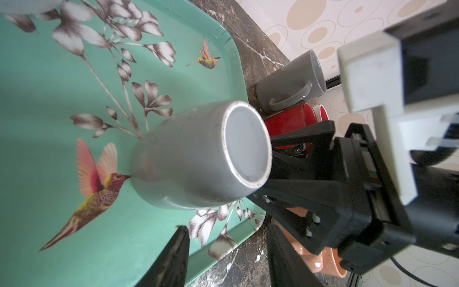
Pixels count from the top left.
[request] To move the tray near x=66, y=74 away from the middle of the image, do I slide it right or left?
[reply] left
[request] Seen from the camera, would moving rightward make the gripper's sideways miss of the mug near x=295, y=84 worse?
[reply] no
